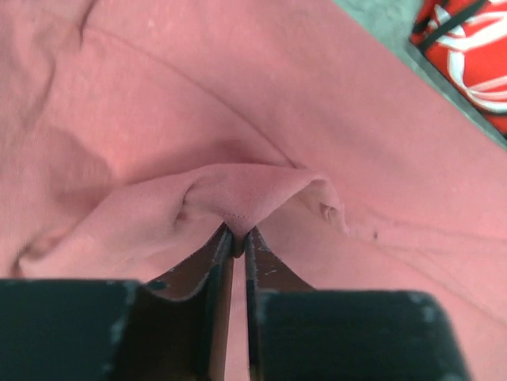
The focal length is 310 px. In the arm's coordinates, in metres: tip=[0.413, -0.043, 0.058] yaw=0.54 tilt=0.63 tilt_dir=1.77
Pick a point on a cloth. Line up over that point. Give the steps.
Cloth: at (161, 121)
Where the gripper would land: (235, 221)
Gap right in the picture ≈ -0.035 m
Gap up in the picture ≈ 0.049 m
Picture right, in the arm's axes = (cos(yaw), sin(yaw)) = (cos(0.54), sin(0.54)) = (0.858, 0.514)
Picture up, in the arm's axes = (-sin(yaw), cos(yaw)) = (-0.514, 0.858)
Move = gap right * picture right + gap up * picture up = -0.035 * (0.858, 0.514) + 0.049 * (-0.514, 0.858) = (-0.055, 0.024) m
Goal = tip + move = (0.413, -0.043) + (-0.055, 0.024) = (0.358, -0.019) m
Length of the move = sqrt((-0.055)^2 + 0.024^2) = 0.060 m
Lined up to begin with (within 0.02 m)? 0.060 >= 0.02, so no
